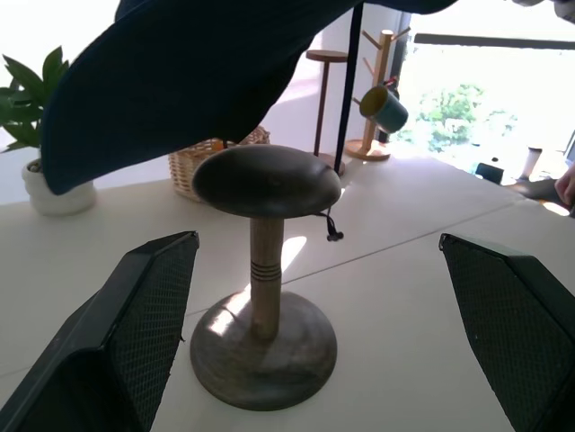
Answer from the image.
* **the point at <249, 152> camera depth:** 266 mm
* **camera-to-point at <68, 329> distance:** 60 mm
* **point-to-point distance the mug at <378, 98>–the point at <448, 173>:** 239 mm
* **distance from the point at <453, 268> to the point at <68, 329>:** 92 mm
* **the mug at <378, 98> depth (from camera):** 766 mm
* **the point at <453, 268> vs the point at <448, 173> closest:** The point at <453, 268>
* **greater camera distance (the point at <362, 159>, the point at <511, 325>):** The point at <362, 159>
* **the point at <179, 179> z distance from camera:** 626 mm
